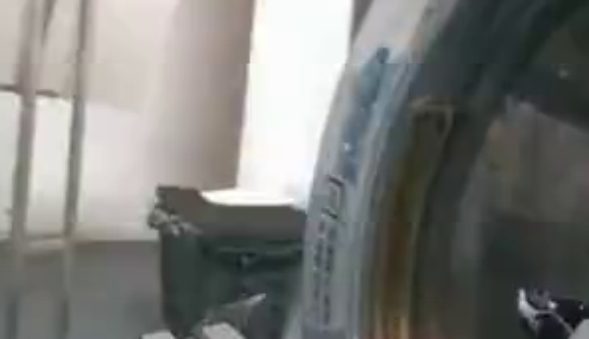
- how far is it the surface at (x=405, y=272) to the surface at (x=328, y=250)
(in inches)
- It's about 2 inches.
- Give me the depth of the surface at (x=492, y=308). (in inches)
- That's 15 inches.
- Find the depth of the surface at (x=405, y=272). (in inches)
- That's 15 inches.
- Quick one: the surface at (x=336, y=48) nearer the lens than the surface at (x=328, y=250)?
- no
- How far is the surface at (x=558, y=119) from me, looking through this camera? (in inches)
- The surface at (x=558, y=119) sits about 14 inches away.
